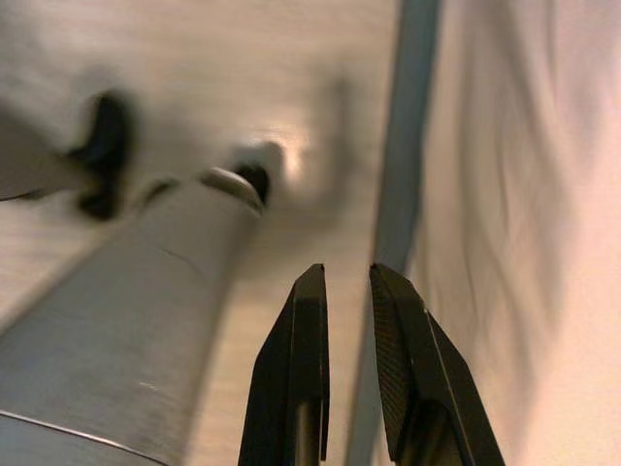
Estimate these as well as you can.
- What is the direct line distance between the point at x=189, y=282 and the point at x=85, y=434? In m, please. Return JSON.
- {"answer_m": 0.061}
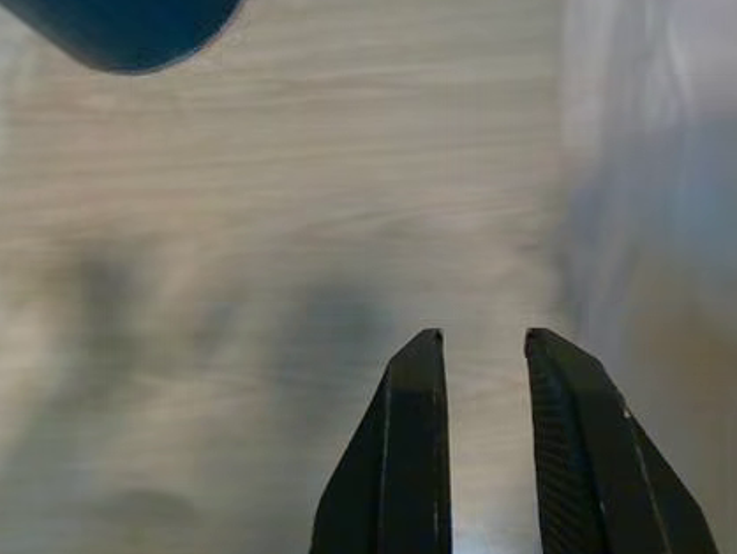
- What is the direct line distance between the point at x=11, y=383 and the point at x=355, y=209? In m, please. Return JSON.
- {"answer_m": 0.332}
